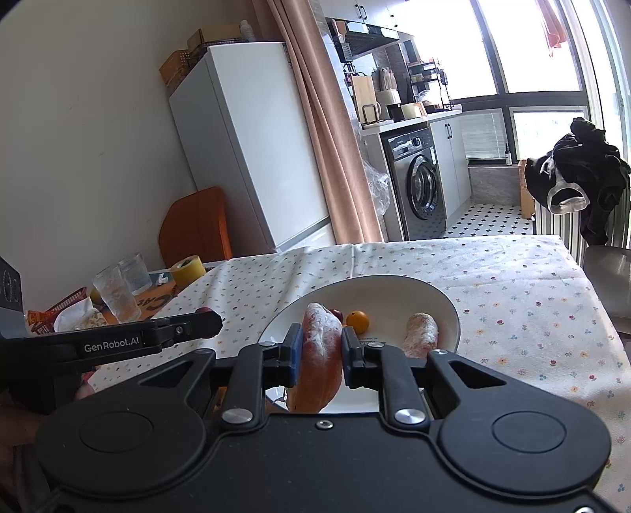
Give the range difference of the spot at pixel 424,92 relative to the frosty sweet potato at 321,347. Roughly is fine.
=> That's about 2264 mm.
Compare the depth of the spot at pixel 96,207 and the spot at pixel 150,217. Which is farther?
=> It's the spot at pixel 150,217.
how far is the frosty sweet potato at 321,347 from the spot at pixel 249,39 in real life
Roughly is fine.
=> 1461 mm or so.
What's the difference between how far the spot at pixel 249,39 is and how far the spot at pixel 382,460 is from the camera? Roughly is fine.
=> The spot at pixel 249,39 is 1011 mm farther back.
distance from the spot at pixel 81,280 to the spot at pixel 482,49? Roughly is fine.
=> Roughly 3330 mm.
Distance of the spot at pixel 482,49 from the lens? Roughly is fine.
=> Close to 1830 mm.
please estimate depth for the spot at pixel 81,280
Roughly is fine.
=> About 1034 mm from the camera.
